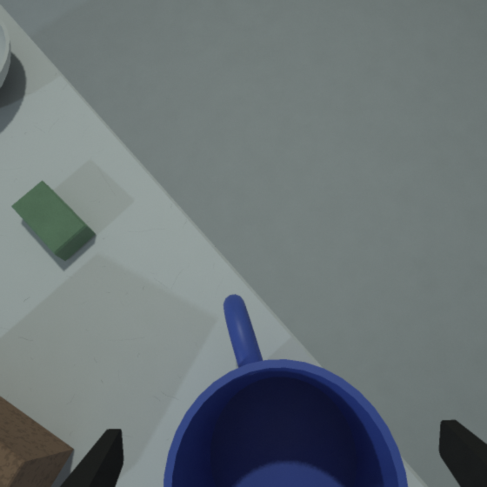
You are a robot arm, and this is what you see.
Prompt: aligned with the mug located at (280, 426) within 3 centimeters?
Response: No

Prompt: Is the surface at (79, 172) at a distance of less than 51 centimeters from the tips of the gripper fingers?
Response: Yes

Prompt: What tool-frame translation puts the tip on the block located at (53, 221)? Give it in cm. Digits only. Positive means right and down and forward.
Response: -13.2, -4.1, +16.5

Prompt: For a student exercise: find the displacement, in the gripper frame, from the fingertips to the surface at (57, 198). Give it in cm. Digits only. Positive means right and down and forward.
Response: -13.2, -5.5, +17.4

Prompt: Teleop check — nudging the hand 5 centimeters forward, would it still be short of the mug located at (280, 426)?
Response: Yes

